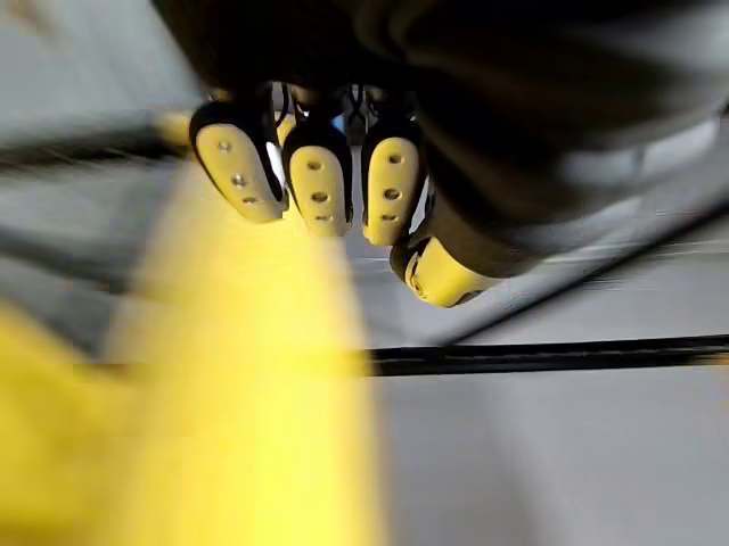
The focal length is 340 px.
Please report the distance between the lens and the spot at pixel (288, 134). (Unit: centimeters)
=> 9.5cm
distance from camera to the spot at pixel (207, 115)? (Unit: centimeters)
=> 8.2cm
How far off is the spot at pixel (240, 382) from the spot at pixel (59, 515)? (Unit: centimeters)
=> 17.3cm
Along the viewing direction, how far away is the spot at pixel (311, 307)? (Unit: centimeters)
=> 20.6cm
